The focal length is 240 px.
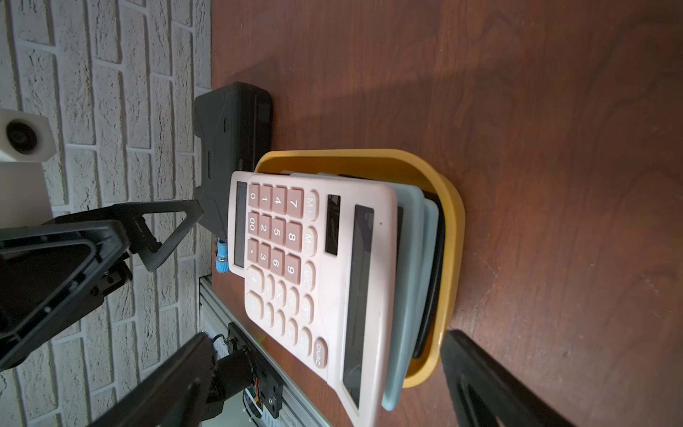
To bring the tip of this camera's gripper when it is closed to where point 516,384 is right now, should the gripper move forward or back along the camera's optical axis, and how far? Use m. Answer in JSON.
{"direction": "back", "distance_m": 0.026}

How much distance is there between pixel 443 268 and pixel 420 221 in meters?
0.04

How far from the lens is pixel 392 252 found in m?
0.12

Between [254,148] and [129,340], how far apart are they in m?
0.57

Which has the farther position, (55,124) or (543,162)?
(55,124)

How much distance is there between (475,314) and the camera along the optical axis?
0.19 metres

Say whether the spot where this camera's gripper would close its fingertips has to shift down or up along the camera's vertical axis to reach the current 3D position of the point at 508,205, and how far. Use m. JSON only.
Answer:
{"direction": "up", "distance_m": 0.053}

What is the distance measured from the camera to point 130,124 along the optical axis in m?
0.52

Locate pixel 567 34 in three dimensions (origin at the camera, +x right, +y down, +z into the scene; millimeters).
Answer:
(149, -102, 150)

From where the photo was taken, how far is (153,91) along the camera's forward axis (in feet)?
1.78

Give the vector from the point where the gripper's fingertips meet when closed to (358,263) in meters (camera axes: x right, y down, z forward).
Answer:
(0.015, -0.023, 0.036)

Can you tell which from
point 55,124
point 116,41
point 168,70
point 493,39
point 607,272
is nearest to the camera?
point 607,272

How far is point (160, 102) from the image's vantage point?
555 millimetres

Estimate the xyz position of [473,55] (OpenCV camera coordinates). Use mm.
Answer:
(112, -112, 186)

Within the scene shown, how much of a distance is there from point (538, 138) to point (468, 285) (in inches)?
4.38

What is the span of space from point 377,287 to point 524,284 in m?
0.12

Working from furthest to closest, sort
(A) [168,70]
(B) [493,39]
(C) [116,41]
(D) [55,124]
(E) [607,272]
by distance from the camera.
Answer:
(A) [168,70], (C) [116,41], (D) [55,124], (B) [493,39], (E) [607,272]

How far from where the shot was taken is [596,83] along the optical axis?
14.2 cm

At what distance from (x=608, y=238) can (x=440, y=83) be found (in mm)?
149

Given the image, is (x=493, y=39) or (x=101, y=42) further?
(x=101, y=42)

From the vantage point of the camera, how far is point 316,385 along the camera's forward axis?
340 mm

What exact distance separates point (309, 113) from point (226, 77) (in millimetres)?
286

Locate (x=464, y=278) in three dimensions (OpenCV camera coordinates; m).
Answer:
(0.111, 0.053, 0.197)

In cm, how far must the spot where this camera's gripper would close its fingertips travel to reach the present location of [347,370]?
5.7

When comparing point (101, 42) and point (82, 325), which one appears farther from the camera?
point (82, 325)

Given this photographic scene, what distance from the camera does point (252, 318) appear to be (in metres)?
0.21

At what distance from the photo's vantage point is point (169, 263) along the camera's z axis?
616 mm
